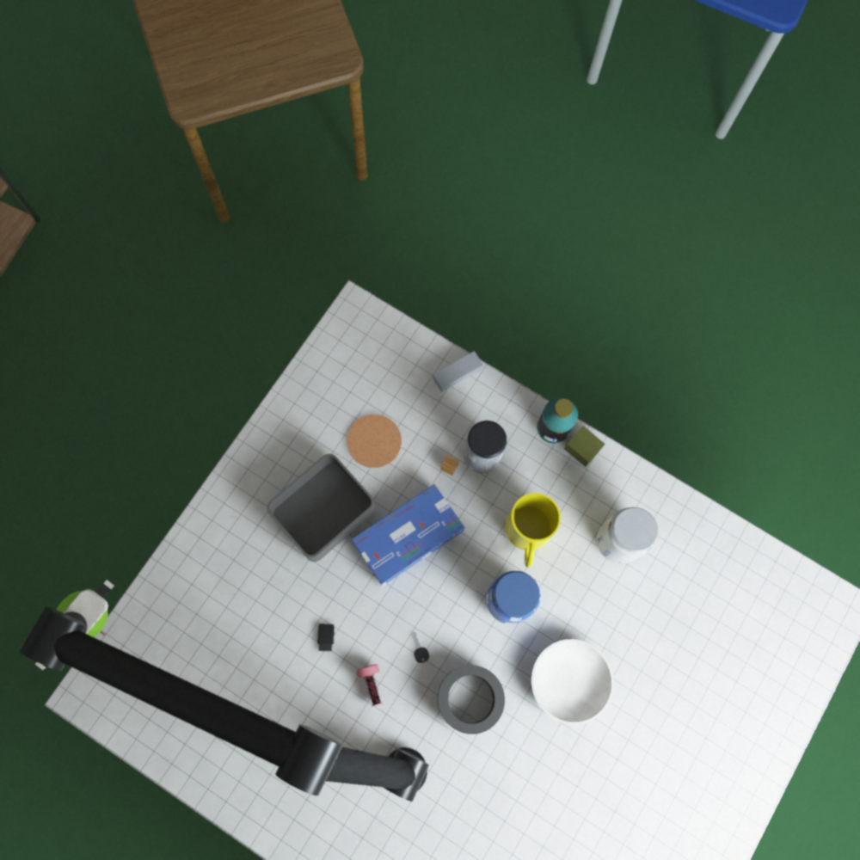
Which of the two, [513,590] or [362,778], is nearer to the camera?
[362,778]

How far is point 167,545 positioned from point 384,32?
1.682 metres

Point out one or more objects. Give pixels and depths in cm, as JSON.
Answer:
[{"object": "block", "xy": [584, 446], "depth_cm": 167.9}, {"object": "key", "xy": [420, 650], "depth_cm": 161.6}]

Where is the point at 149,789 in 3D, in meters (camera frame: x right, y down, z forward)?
(-0.626, 0.802, 2.140)

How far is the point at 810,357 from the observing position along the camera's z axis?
96.12 inches

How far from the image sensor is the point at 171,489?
2318mm

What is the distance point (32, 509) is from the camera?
229.8cm

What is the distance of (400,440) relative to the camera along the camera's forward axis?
171.0cm

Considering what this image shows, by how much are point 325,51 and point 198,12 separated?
300 mm

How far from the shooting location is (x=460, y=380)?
5.707 feet

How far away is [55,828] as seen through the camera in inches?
83.27

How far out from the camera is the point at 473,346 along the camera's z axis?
2.430 meters

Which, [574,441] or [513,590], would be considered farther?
[574,441]

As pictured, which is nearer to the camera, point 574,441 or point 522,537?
point 522,537

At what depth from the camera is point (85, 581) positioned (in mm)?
2256

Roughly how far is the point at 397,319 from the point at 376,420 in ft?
0.655

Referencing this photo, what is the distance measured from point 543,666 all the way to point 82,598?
74.4 cm

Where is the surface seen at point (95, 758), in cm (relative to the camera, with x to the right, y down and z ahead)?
(-75.0, 73.7, 215.5)
